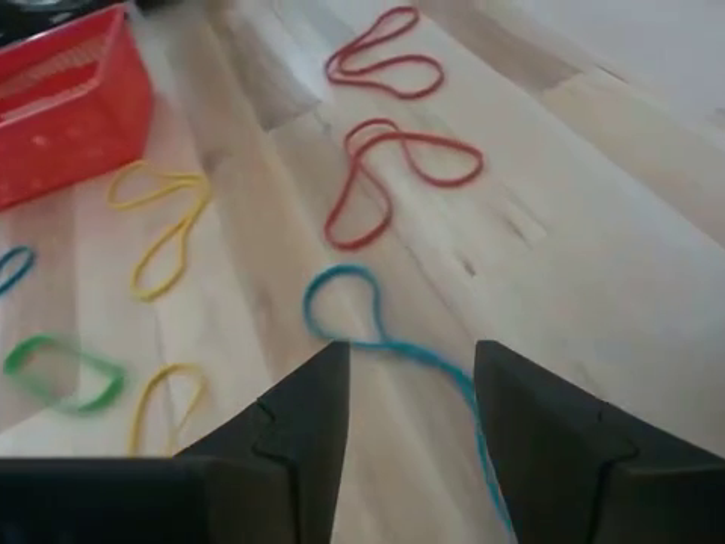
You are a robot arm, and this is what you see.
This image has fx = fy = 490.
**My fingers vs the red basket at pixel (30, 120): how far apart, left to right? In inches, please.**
It's 8.1 inches to the left.

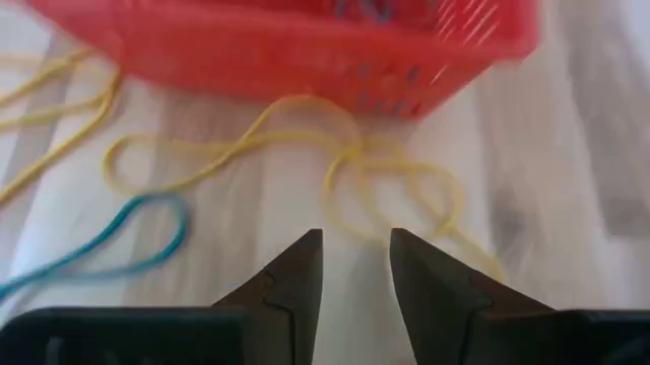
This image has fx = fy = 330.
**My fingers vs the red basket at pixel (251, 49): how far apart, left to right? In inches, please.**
It's 1.3 inches to the left.

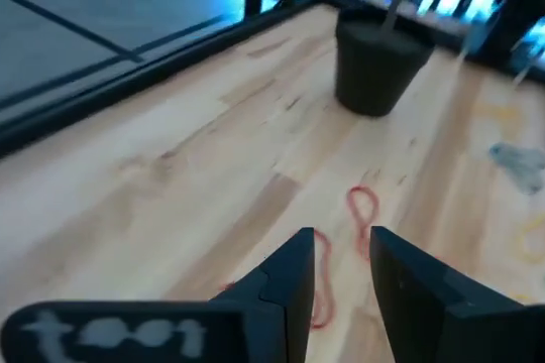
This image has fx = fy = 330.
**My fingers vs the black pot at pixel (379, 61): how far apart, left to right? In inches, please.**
It's 2.3 inches to the right.

